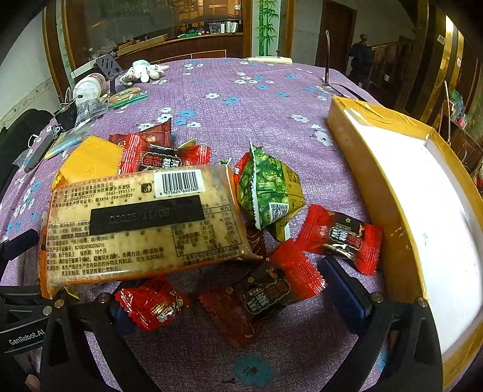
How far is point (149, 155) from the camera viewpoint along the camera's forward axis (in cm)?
11.1

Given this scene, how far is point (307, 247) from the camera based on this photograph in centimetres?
11.6

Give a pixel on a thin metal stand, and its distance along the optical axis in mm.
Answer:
(327, 61), 283 mm

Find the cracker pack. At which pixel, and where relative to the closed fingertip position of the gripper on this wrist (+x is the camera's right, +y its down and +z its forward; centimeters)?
[145, 223], offset (-4.6, -2.7, -5.1)

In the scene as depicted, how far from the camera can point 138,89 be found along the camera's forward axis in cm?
28.9

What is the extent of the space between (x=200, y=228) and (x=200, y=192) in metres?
0.020

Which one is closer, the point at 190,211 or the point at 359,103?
the point at 190,211

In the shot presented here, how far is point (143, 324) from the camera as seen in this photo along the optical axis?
0.206 feet

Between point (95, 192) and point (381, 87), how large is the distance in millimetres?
3402

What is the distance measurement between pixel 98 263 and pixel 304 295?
0.325 feet

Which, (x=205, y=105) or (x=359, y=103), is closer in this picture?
(x=359, y=103)

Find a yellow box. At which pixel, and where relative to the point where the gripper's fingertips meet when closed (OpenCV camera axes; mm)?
(371,181), offset (106, -54, -5)

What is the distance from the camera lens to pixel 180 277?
0.349ft

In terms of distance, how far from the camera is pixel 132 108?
25.5 cm

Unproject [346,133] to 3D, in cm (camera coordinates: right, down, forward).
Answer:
(11.1, -7.3, 16.3)

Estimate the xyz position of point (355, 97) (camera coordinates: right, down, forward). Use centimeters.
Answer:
(25.8, -23.7, 30.7)

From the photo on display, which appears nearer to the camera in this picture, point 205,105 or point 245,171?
point 245,171

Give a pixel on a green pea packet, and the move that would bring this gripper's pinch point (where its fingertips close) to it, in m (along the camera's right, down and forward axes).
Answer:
(268, 190), offset (0.014, -0.043, -0.032)

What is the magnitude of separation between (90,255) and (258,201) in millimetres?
87

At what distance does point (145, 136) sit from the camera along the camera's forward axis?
0.151 m

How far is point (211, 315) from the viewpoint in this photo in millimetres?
86
